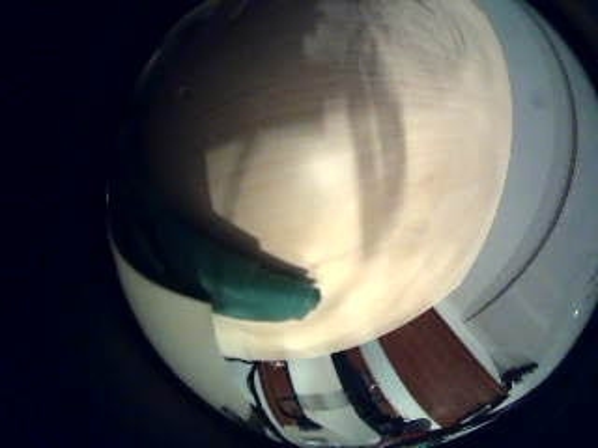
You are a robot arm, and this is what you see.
Report the depth value at the point at (393, 262).
about 0.087 m

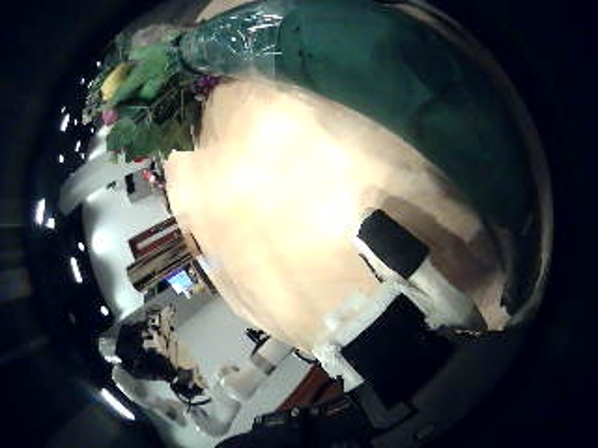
Report the depth value at the point at (292, 288).
about 0.165 m

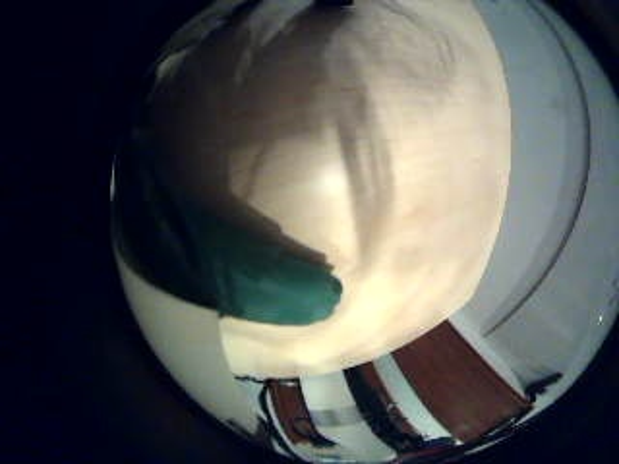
Report the depth value at the point at (482, 142).
about 0.091 m

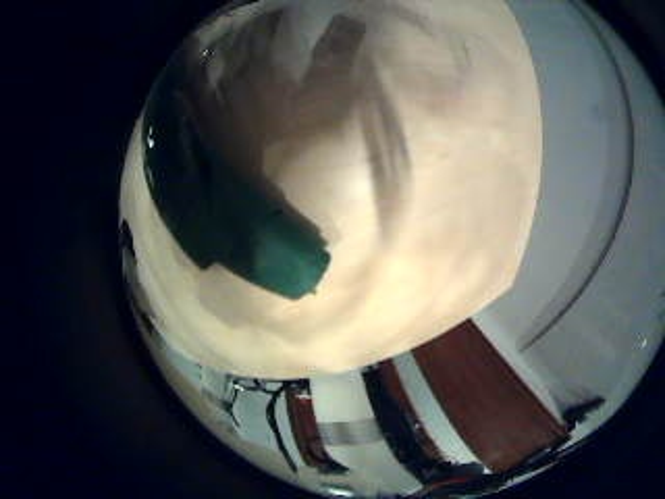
Report the depth value at the point at (416, 202).
about 0.101 m

